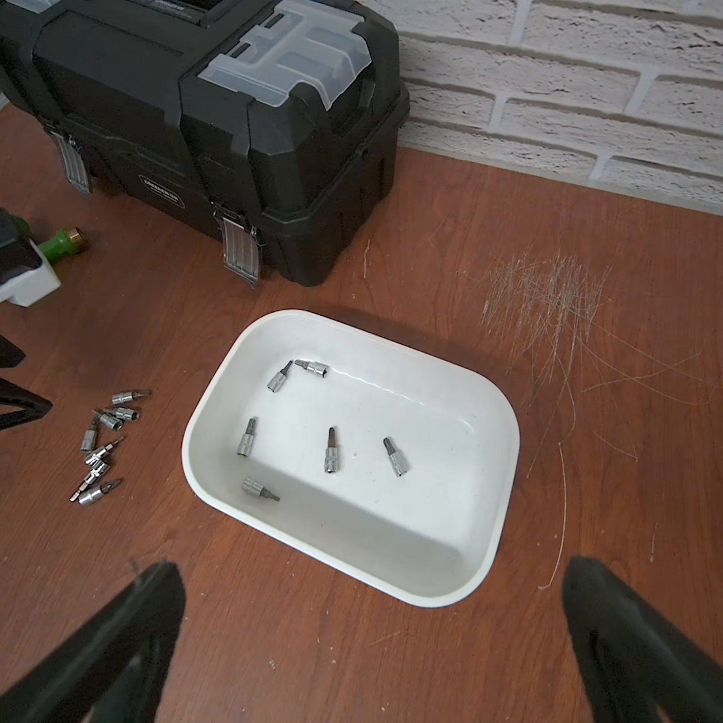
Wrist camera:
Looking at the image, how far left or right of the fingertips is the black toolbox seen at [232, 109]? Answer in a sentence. The left/right displacement of the black toolbox relative to the tool tip is 11.3 cm to the left.
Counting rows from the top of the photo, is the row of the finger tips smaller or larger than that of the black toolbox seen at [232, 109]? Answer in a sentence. The row number is larger for the finger tips.
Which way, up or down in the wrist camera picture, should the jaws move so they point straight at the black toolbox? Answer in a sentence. For the jaws to point directly at the black toolbox, the camera frame direction is up.
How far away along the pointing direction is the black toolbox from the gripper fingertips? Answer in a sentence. The axial distance from the jaws to the black toolbox is 29.5 cm.
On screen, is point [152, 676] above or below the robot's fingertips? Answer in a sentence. Point [152, 676] appears below the robot's fingertips in the image.
